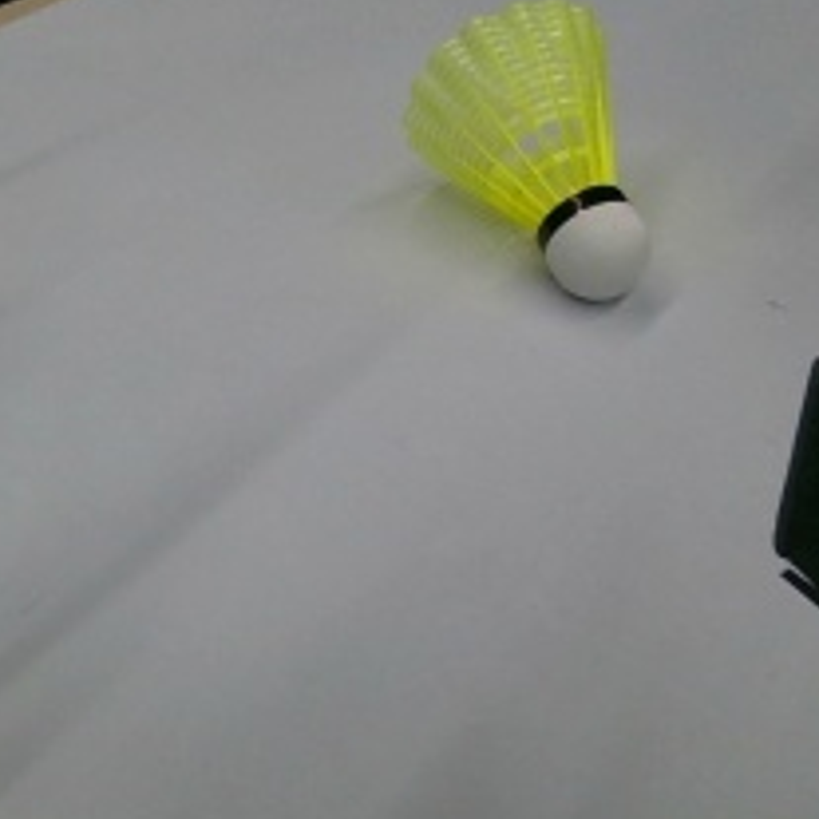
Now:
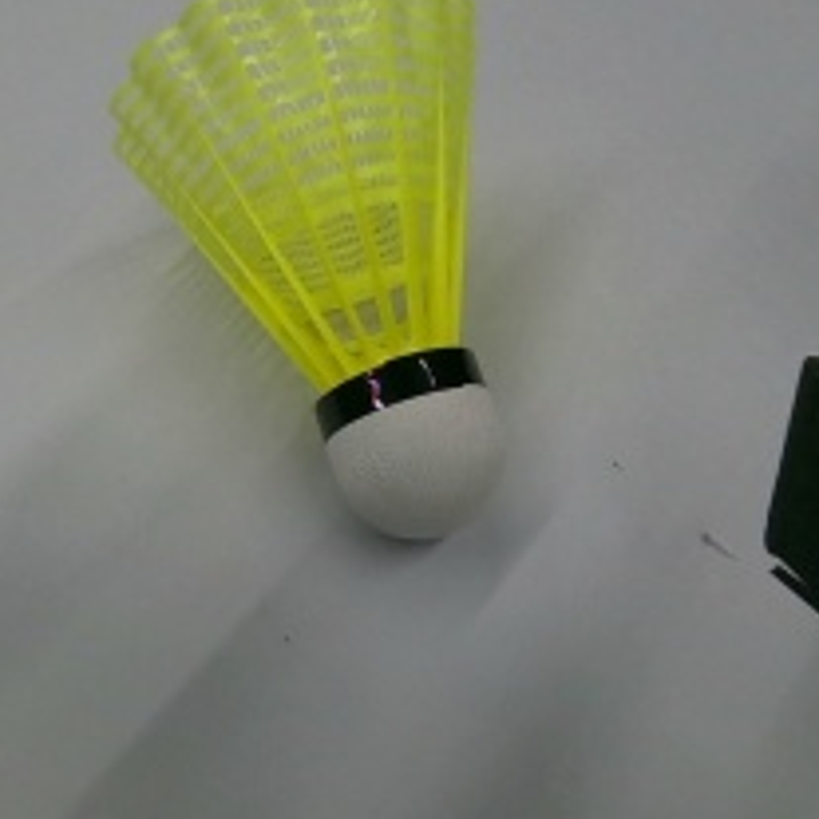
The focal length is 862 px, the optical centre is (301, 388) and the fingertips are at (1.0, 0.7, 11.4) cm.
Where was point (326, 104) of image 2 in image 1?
[540, 68]
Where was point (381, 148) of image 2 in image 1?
[570, 89]
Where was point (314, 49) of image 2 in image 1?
[533, 42]
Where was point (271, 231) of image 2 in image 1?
[510, 132]
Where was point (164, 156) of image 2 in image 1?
[444, 107]
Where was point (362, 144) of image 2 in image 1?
[560, 86]
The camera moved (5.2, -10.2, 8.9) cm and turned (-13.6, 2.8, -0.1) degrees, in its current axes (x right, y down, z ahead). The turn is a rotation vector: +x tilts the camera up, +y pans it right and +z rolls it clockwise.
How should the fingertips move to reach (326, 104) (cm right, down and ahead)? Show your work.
Match in image 1: (540, 68)
Lens distortion: small
Without the rotation = (540, 68) rotated by (13.6, -2.8, 0.1) degrees = (523, -186)
Shift in y = -186 - 104 = -290 px
Pixels from centre = -186 - 388 = -574 px
Depth = (focal length × move down - pixels from centre × move ahead) / shift = (862 × (-10.2) - (-574) × 8.9) / (-290) = (-8792.4 - (-5108.6)) / (-290) = -3683.8 / (-290) = 12.7 cm
Right of the camera = (x - centre x) × depth / focal length = (326 - 301) × 12.7 / 862 = 0.4 cm
Down from the camera = (y - centre y) × depth / focal length = (104 - 388) × 12.7 / 862 = -4.2 cm
Offset = (right, down, depth) - fingertips = (0.4, -4.2, 12.7) - (1.0, 0.7, 11.4) = (-0.6, -4.9, 1.3) cm
Between the fingers? no
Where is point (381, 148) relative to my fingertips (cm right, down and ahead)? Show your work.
Match in image 1: (570, 89)
Lens distortion: small
Without the rotation = (570, 89) rotated by (13.6, -2.8, 0.1) degrees = (555, -159)
Shift in y = -159 - 148 = -307 px
Pixels from centre = -159 - 388 = -547 px
Depth = (focal length × move down - pixels from centre × move ahead) / shift = (862 × (-10.2) - (-547) × 8.9) / (-307) = (-8792.4 - (-4868.3)) / (-307) = -3924.1 / (-307) = 12.8 cm
Right of the camera = (x - centre x) × depth / focal length = (381 - 301) × 12.8 / 862 = 1.2 cm
Down from the camera = (y - centre y) × depth / focal length = (148 - 388) × 12.8 / 862 = -3.6 cm
Offset = (right, down, depth) - fingertips = (1.2, -3.6, 12.8) - (1.0, 0.7, 11.4) = (0.2, -4.3, 1.4) cm
Between the fingers? no
